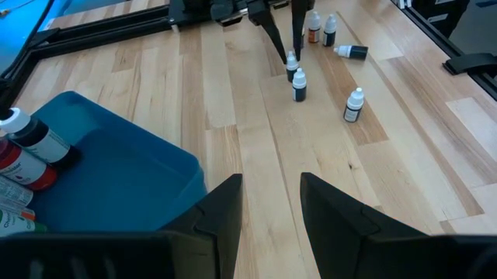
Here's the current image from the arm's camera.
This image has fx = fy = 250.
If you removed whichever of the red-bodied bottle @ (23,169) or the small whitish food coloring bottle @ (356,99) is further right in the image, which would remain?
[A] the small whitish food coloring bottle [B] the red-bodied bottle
[B] the red-bodied bottle
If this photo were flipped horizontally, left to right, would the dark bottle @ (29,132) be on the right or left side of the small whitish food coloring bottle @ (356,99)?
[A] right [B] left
[A] right
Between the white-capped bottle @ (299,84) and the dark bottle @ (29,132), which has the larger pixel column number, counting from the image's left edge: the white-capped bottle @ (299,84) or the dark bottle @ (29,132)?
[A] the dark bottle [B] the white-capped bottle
[B] the white-capped bottle
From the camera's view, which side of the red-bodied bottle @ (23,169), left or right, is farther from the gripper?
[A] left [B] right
[A] left
